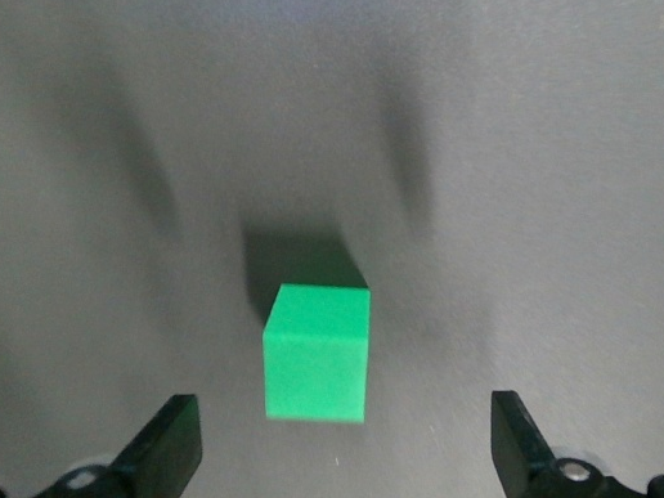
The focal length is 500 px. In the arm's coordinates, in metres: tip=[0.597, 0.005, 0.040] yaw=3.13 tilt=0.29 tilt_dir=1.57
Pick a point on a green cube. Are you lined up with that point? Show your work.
Green cube: pixel (315, 353)
Spot straight below the gripper: (348, 406)
Offset right in the picture ~ -0.010 m
Offset up in the picture ~ 0.022 m
Picture right, in the arm's axes = (cos(yaw), sin(yaw)) = (cos(3.13), sin(3.13)) = (-1.000, 0.012)
Picture up, in the arm's axes = (-sin(yaw), cos(yaw)) = (-0.012, -1.000)
Move = offset right * picture right + offset up * picture up = -0.010 * (-1.000, 0.012) + 0.022 * (-0.012, -1.000) = (0.010, -0.022) m
New position = tip + move = (0.597, 0.005) + (0.010, -0.022) = (0.607, -0.017) m
Length of the move = sqrt(0.010**2 + (-0.022)**2) = 0.024 m
Lined up (within 0.02 m)? 0.024 >= 0.02, so no
